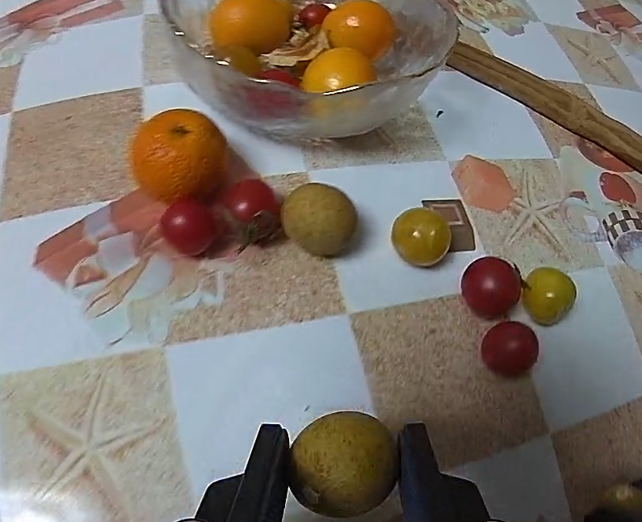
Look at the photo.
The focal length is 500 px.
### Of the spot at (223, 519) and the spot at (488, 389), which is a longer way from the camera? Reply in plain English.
The spot at (488, 389) is deeper.

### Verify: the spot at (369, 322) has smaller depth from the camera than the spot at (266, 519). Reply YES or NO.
NO

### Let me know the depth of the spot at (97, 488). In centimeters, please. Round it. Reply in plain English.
Close to 14 centimeters.

